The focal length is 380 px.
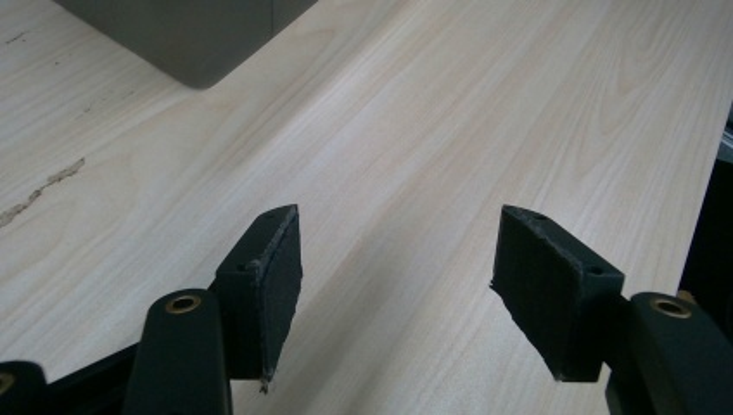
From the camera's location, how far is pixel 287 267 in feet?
0.296

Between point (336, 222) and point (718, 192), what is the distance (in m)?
0.360

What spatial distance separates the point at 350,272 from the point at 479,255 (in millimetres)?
64

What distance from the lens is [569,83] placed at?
24.2 centimetres

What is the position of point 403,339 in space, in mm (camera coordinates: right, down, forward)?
(16, 57, 162)

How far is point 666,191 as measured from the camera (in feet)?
0.717

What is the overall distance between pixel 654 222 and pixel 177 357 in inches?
9.59

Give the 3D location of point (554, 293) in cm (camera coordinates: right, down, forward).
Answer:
(3.9, 1.8, 7.8)

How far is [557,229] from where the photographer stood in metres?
0.087

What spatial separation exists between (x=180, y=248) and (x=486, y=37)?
0.223 m

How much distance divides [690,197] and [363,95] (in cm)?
20.1

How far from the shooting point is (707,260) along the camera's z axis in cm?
29.3

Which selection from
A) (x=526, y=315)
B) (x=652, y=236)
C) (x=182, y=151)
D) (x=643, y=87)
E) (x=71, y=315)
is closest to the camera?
(x=526, y=315)

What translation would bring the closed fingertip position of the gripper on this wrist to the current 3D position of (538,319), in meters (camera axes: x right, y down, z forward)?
(0.029, 0.017, -0.030)

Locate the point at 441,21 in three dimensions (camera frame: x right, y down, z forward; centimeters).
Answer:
(4.9, -12.3, 24.6)

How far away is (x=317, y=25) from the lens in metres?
0.227

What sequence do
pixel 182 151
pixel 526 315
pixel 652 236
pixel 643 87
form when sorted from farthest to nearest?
pixel 643 87, pixel 652 236, pixel 182 151, pixel 526 315

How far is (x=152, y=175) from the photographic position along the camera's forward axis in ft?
0.565

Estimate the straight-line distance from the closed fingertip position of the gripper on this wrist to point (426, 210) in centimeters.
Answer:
7.8

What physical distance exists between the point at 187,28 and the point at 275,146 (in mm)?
63

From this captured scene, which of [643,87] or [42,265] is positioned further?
[643,87]

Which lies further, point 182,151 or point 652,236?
point 652,236

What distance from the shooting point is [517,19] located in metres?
0.260

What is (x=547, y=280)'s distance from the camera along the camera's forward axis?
0.265 feet

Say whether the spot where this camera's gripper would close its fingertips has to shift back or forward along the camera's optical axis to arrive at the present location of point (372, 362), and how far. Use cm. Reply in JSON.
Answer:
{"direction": "forward", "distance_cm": 4.3}

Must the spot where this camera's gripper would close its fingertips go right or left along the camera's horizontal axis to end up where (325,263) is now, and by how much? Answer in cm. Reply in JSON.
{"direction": "left", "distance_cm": 2.8}

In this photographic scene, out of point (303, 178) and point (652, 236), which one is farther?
point (652, 236)
